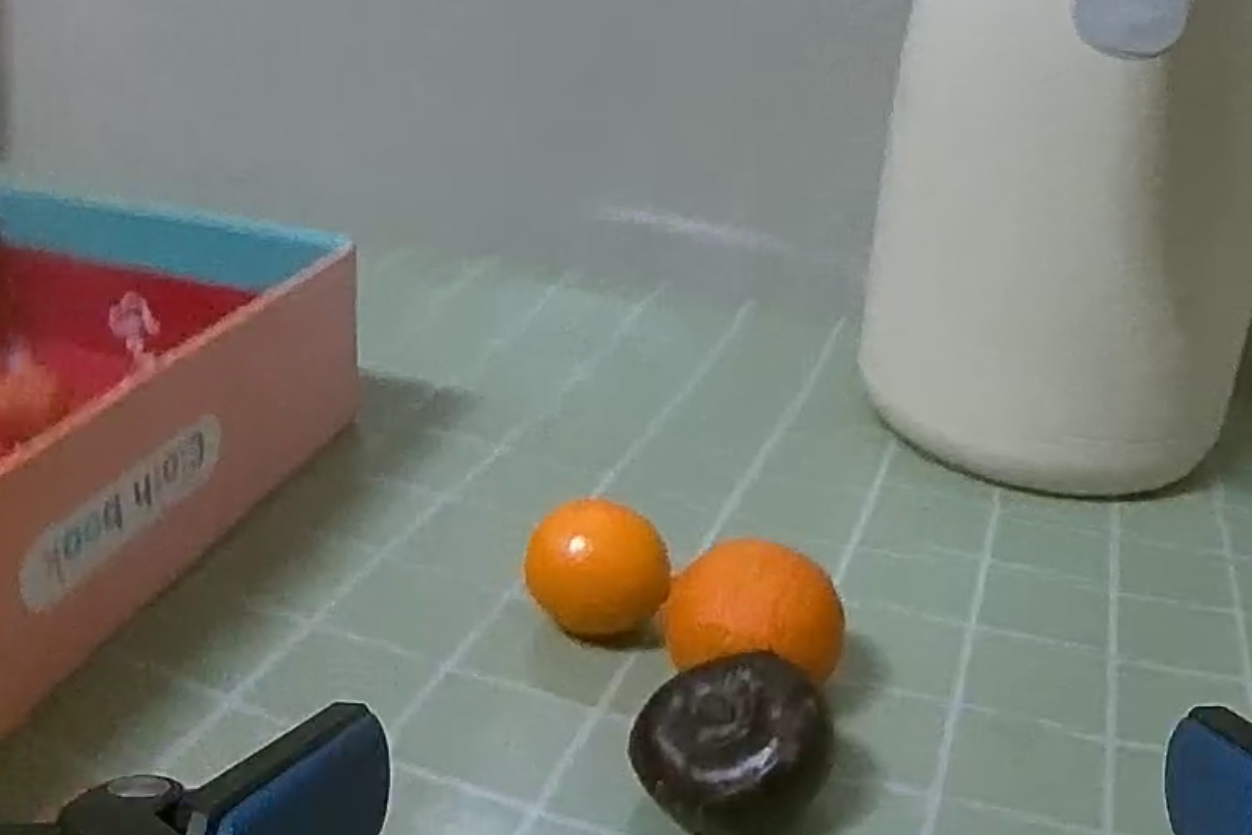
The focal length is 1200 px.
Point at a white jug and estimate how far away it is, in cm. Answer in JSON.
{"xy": [1103, 38], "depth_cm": 26.6}
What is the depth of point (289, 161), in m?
0.585
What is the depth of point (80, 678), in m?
0.233
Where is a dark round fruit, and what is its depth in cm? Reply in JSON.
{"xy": [733, 740], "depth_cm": 21.6}
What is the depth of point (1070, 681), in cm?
28.1
